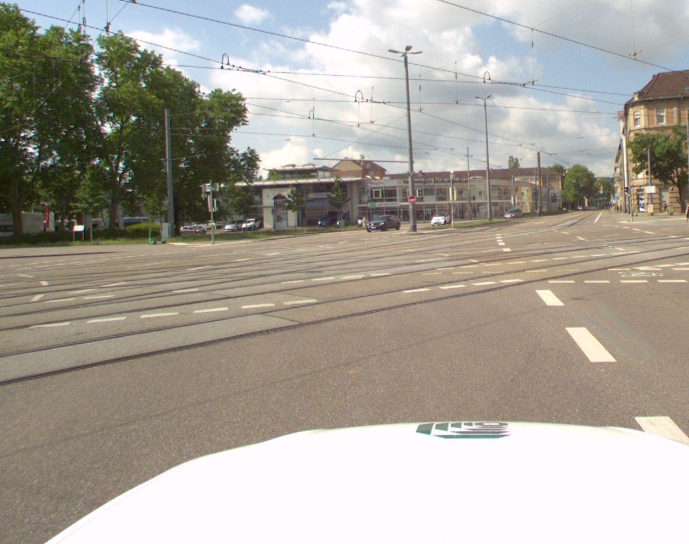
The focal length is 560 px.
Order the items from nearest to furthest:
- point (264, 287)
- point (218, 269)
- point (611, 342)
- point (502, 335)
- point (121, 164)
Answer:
point (611, 342) < point (502, 335) < point (264, 287) < point (218, 269) < point (121, 164)

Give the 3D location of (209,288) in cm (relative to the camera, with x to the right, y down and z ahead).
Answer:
(-272, 30, 1293)

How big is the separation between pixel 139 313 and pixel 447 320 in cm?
510

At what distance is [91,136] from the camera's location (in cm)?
5271

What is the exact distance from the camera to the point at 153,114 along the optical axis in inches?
2178

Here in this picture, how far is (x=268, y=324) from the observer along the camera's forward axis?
7954 millimetres

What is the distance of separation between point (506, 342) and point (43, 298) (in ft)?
34.4

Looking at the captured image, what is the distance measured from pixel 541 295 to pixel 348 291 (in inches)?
142

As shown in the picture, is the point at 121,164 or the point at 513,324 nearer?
the point at 513,324

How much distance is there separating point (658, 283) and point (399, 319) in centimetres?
531

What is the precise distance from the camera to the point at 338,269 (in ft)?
51.5

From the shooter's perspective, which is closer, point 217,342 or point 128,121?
point 217,342

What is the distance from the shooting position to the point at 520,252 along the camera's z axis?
17.4m

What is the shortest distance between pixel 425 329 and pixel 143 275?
12.0m

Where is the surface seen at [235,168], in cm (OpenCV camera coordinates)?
(-1180, -1194, 6724)

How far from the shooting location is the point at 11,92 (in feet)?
150

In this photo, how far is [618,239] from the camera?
21.6m

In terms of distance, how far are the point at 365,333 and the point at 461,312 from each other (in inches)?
65.6

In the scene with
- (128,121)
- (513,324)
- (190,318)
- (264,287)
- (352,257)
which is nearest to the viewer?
(513,324)

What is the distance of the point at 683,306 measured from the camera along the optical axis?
24.2 ft

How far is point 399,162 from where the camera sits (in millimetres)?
42301

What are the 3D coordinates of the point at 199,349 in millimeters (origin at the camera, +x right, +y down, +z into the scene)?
(-1518, 813, 6814)
